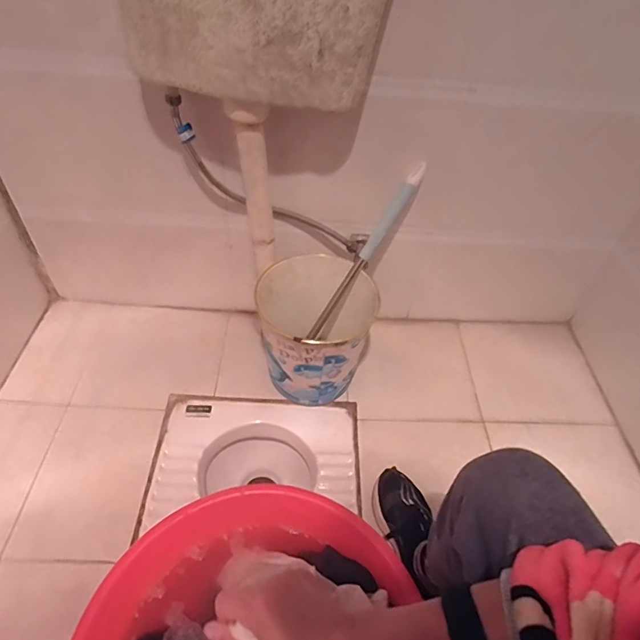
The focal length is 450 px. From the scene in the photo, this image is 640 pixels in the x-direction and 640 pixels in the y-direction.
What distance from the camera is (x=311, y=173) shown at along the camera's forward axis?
94.6 centimetres

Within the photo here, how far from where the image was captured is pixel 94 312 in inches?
46.08

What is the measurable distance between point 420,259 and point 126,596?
36.43 inches

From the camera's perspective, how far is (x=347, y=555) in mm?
721

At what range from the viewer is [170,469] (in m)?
0.912

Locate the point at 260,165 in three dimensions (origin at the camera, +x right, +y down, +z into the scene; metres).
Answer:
(-0.112, -0.291, 0.843)

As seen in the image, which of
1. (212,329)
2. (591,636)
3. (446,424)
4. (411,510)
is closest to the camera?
(591,636)

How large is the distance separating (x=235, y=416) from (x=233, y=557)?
322mm

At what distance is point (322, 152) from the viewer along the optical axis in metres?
0.907

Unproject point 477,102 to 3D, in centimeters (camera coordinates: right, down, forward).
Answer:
(30.7, -42.4, 87.8)

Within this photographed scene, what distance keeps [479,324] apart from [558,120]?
22.49 inches

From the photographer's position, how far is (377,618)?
365 millimetres

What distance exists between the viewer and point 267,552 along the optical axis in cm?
75.2

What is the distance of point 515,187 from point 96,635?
44.55 inches

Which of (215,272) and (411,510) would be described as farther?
(215,272)

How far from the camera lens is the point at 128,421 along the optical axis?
982mm

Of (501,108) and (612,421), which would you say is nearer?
(501,108)

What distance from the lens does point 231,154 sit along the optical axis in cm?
88.6

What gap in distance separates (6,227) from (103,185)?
26.5 centimetres

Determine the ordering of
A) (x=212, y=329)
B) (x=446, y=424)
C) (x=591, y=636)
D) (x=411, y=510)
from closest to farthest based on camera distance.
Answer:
(x=591, y=636) < (x=411, y=510) < (x=446, y=424) < (x=212, y=329)

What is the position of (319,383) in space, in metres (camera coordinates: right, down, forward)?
(-0.001, 0.136, 0.961)

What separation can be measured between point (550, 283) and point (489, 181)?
1.156 feet
